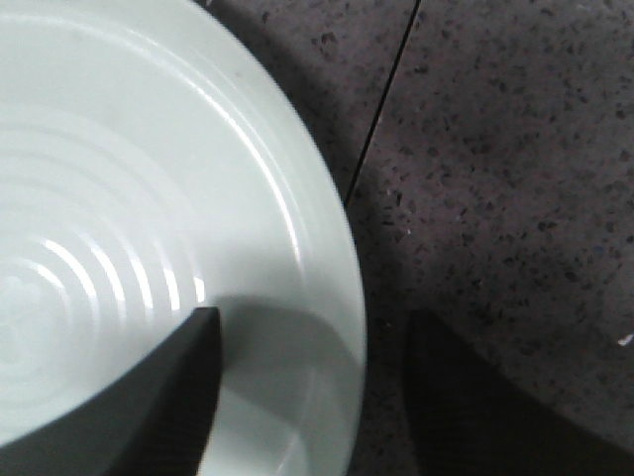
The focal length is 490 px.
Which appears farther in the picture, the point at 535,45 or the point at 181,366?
the point at 535,45

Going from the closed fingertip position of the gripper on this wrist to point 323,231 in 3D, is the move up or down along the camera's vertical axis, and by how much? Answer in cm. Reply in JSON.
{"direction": "up", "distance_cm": 2.8}

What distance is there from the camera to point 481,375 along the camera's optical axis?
0.288 feet

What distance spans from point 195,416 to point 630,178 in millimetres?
123

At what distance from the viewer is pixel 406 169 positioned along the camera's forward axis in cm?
13.3

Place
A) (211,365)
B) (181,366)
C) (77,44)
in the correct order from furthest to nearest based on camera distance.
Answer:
(77,44)
(211,365)
(181,366)

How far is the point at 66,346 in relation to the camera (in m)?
0.14

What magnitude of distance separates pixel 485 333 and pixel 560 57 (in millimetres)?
76

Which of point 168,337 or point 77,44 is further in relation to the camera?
point 77,44

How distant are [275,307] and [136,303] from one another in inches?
1.52

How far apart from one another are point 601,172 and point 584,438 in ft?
0.28

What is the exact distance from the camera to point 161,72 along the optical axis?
12.6cm

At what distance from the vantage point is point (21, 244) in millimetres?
135

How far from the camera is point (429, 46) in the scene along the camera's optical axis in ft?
0.43

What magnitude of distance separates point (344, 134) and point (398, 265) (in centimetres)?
3.9

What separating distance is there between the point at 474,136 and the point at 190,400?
0.313 ft

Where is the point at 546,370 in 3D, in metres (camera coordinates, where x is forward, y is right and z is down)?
(0.133, 0.062, 0.040)

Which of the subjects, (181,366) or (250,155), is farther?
(250,155)

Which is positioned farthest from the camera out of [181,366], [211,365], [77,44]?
[77,44]

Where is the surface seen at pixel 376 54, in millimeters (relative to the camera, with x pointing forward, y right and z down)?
(132, 16, -45)

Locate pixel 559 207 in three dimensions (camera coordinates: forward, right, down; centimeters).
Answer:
(13.2, 6.5, -0.4)

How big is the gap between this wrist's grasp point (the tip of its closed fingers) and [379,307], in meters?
0.02

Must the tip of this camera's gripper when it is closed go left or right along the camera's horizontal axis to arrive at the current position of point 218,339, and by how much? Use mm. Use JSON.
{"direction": "left", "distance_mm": 22}

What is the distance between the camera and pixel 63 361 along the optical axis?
13.6 cm

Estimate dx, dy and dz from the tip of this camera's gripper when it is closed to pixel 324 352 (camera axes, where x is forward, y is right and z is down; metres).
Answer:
(0.004, 0.002, 0.003)

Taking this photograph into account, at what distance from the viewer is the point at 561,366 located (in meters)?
0.13

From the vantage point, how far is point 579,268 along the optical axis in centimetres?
13.2
